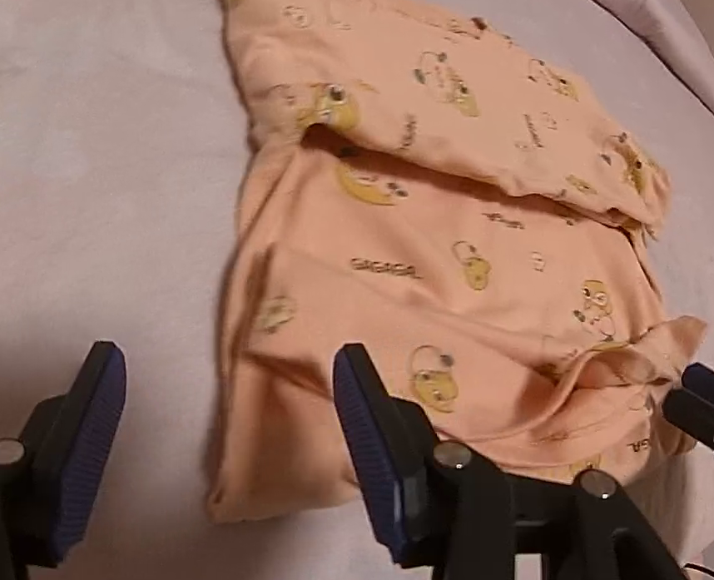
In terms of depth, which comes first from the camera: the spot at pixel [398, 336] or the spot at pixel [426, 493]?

The spot at pixel [426, 493].

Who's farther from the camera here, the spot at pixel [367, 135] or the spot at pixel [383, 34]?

The spot at pixel [383, 34].

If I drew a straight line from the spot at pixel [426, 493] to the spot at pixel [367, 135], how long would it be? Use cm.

15 cm.

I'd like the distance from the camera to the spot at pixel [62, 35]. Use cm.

18 cm.

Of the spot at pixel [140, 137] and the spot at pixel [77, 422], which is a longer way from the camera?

The spot at pixel [140, 137].

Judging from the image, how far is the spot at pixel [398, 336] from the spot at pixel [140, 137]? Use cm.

12 cm.

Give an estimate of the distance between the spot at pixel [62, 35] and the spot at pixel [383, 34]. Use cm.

18 cm.

